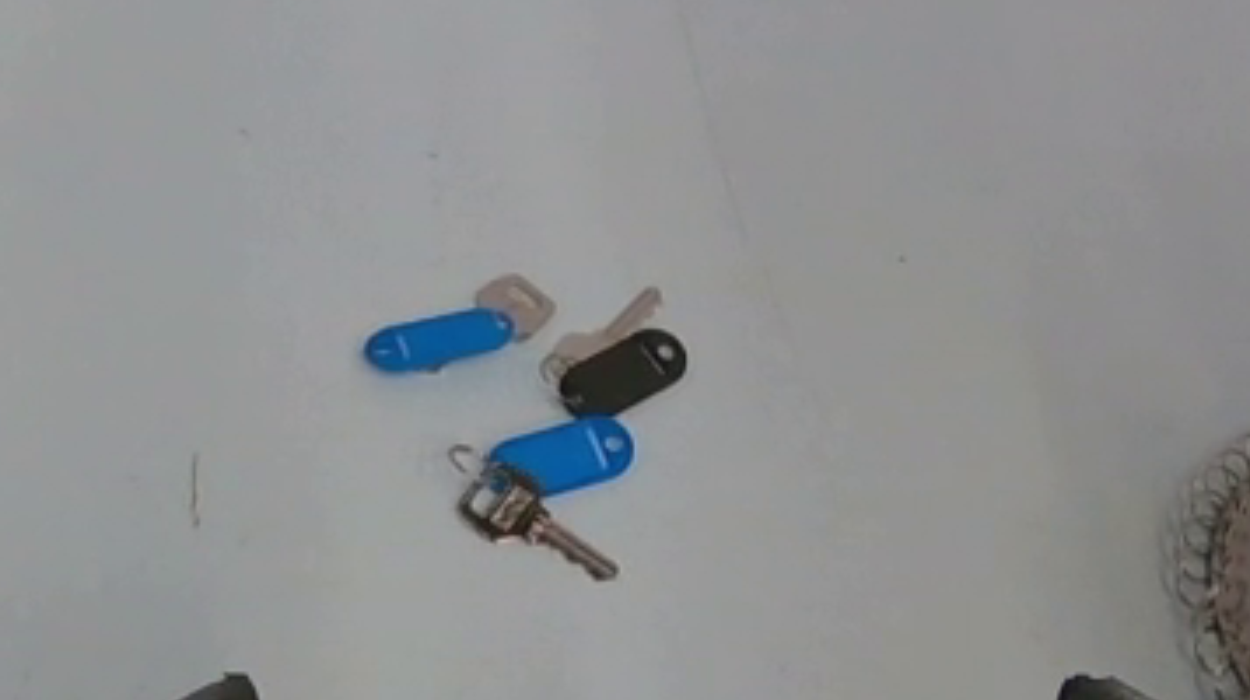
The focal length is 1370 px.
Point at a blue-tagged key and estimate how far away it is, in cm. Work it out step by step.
Position in the image: (593, 449)
Opposite edges: (517, 471), (631, 439)
Size in pixels = √((631 - 517)² + (471 - 439)²) = 118 px
Real size ≈ 3.8 cm
Depth = focal length × real size / size in pixels = 1370 × 3.8 / 118 = 44.1 cm
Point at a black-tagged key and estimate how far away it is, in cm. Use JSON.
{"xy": [639, 369], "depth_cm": 45.4}
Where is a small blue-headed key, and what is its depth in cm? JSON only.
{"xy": [505, 309], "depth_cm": 45.7}
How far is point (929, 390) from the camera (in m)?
0.478
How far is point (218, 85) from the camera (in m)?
0.480
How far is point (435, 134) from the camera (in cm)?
48.9
